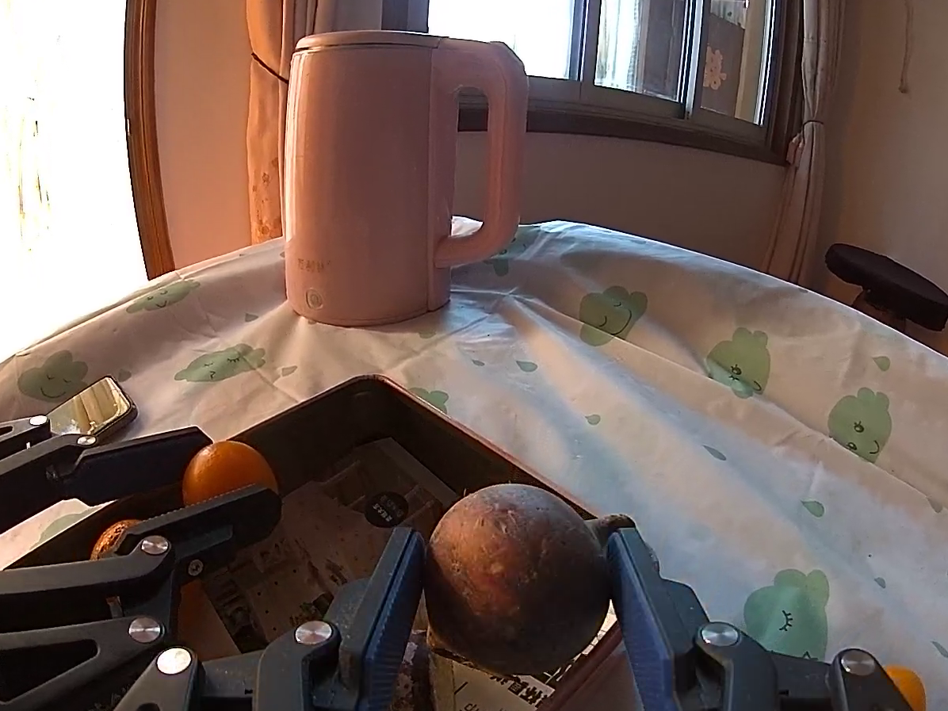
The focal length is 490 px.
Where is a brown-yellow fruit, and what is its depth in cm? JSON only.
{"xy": [227, 466], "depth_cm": 13.3}
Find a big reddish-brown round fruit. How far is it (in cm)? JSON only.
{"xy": [517, 587], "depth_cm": 9.8}
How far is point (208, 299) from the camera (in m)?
0.335
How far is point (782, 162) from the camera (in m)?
1.706
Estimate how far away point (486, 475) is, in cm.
18.3
